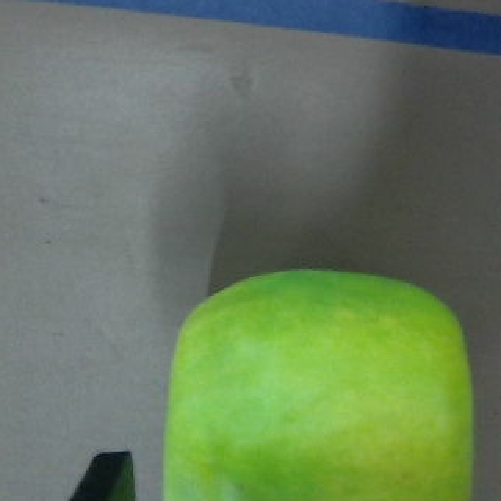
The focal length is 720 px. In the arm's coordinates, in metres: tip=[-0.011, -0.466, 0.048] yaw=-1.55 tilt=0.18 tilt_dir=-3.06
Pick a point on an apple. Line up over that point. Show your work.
Apple: pixel (318, 450)
Spot straight below the gripper: (359, 458)
Error right in the image ~ -0.010 m
Error up in the image ~ 0.012 m
Image right, in the arm's axes = (cos(yaw), sin(yaw)) = (cos(-1.55), sin(-1.55)) = (0.021, -1.000)
Image up, in the arm's axes = (-sin(yaw), cos(yaw)) = (1.000, 0.021)
Move = error right * image right + error up * image up = -0.010 * (0.021, -1.000) + 0.012 * (1.000, 0.021) = (0.012, 0.010) m
New position = tip + move = (-0.011, -0.466) + (0.012, 0.010) = (0.001, -0.456) m
Distance to move = sqrt(0.012**2 + 0.010**2) = 0.016 m
Lined up to begin with (within 0.02 m)? 0.016 < 0.02, so yes
